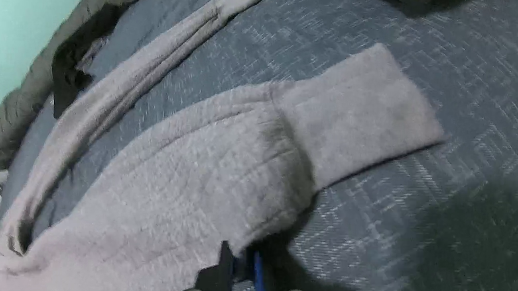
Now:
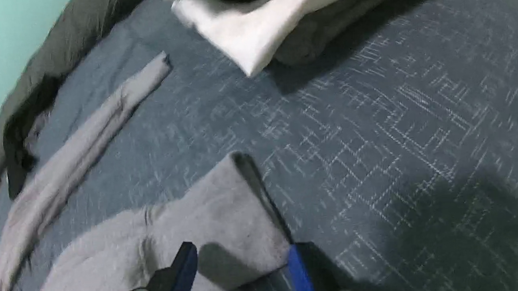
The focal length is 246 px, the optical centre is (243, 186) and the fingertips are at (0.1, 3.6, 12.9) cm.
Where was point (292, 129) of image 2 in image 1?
[423, 41]
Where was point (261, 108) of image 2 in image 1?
[389, 22]
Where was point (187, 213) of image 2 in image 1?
[331, 85]
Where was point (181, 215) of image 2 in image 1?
[323, 86]
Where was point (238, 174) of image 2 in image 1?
[391, 57]
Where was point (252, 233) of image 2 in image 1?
[407, 105]
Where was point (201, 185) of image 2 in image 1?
[349, 63]
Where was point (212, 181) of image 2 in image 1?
[364, 60]
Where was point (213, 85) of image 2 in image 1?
[330, 2]
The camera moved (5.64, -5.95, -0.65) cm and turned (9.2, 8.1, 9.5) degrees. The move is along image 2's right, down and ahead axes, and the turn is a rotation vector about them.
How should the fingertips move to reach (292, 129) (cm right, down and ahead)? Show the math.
Match in image 1: (423, 41)
Lens distortion: too large to triangulate
Estimated depth ~ 14.6 cm
Right of the camera = (x - centre x) * depth / focal length = (292 - 243) * 14.6 / 246 = 2.9 cm
Down from the camera = (y - centre y) * depth / focal length = (129 - 186) * 14.6 / 246 = -3.4 cm
Offset = (right, down, depth) - fingertips = (2.9, -3.4, 14.6) - (0.1, 3.6, 12.9) = (2.8, -7.0, 1.7) cm
Between the fingers? no
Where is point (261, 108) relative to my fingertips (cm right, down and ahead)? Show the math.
Match in image 1: (389, 22)
Lens distortion: too large to triangulate
Estimated depth ~ 16.8 cm
Right of the camera ~ 1.2 cm
Down from the camera ~ -5.6 cm
Offset = (right, down, depth) - fingertips = (1.2, -5.6, 16.8) - (0.1, 3.6, 12.9) = (1.1, -9.2, 3.9) cm
Between the fingers? no
